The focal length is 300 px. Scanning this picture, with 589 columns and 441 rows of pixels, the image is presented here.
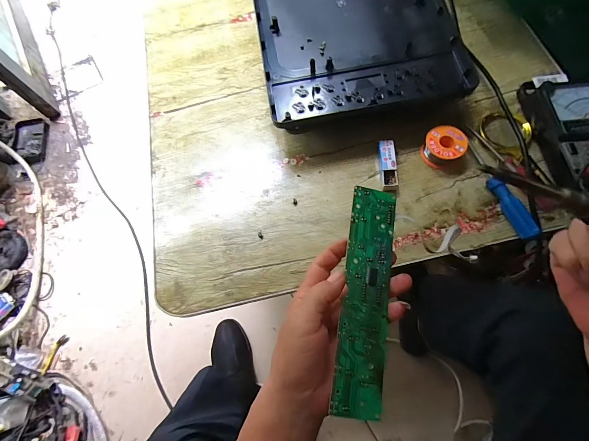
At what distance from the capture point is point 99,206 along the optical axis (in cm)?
100.5

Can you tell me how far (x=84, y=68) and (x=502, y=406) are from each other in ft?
5.28

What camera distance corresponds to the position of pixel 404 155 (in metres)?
0.45

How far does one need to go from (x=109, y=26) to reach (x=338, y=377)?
5.540 ft

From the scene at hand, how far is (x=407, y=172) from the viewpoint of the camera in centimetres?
43.8

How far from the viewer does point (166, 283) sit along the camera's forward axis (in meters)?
0.41

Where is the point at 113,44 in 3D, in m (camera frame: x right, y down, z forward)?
(-0.762, -0.743, 1.283)

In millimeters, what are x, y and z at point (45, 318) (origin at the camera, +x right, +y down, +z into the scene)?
(-719, 283, 878)

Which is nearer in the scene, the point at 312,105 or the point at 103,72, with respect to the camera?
the point at 312,105

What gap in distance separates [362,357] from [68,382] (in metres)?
0.91

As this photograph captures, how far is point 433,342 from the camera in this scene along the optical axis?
68.8 cm

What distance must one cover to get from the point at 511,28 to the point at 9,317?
136.9 cm

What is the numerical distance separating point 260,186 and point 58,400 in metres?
0.83

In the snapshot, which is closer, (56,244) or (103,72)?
(56,244)

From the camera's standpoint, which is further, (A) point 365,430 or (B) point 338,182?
(A) point 365,430

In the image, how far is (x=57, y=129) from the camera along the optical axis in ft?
3.65

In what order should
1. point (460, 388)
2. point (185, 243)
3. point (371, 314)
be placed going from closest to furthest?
point (371, 314) → point (185, 243) → point (460, 388)

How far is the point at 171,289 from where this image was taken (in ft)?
1.35

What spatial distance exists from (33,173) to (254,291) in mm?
1094

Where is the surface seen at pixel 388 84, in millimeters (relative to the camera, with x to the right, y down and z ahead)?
(134, -196, 437)

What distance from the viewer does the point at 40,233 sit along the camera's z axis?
38.08 inches

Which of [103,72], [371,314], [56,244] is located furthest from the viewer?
[103,72]

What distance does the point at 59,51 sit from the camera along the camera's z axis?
129.7cm
